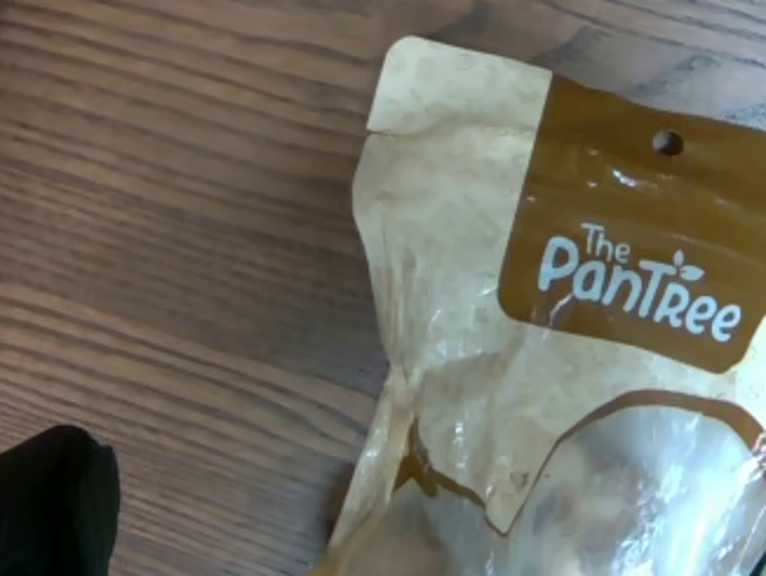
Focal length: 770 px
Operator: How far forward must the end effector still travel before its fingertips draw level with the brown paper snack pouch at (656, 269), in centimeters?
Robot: 8.8 centimeters.
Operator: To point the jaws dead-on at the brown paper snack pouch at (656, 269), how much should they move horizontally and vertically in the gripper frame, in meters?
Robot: 0.046 meters right / 0.023 meters down.
